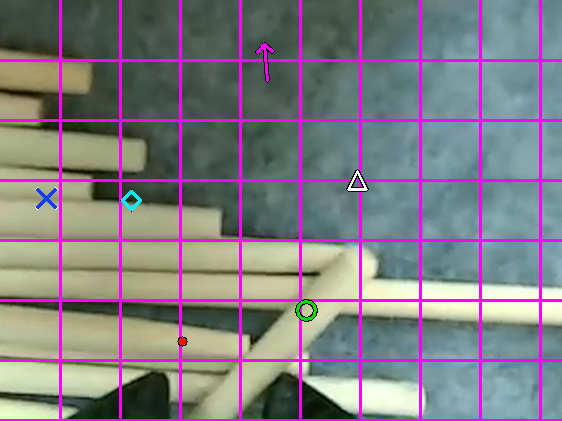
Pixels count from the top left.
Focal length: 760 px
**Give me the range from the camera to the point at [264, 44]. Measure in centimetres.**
10.9 cm

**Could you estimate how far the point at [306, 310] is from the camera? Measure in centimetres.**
11.6 cm

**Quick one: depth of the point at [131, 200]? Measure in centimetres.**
11.5 cm

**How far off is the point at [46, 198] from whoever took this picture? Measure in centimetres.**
11.1 cm

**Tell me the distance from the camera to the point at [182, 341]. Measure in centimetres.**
11.7 cm

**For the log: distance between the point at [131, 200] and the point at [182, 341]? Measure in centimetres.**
2.3 cm

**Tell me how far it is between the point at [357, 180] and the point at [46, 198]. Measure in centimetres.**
4.6 cm

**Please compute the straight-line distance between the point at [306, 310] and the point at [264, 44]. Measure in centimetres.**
4.0 cm

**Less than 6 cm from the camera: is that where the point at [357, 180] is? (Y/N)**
N

